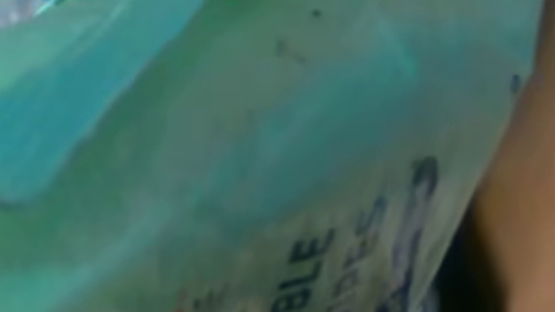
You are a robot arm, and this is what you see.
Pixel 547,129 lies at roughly 13.6 inches from the camera.
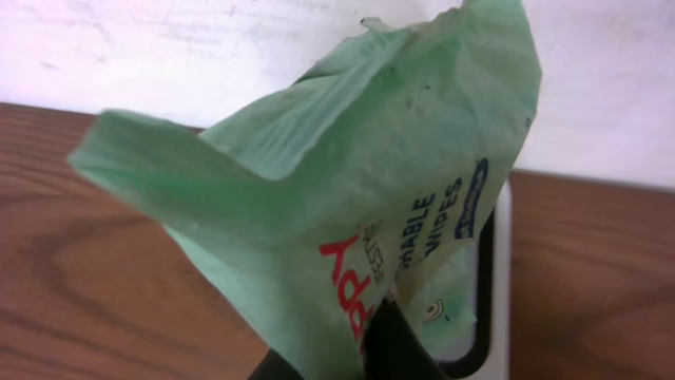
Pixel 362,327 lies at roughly 2.6 inches from the camera.
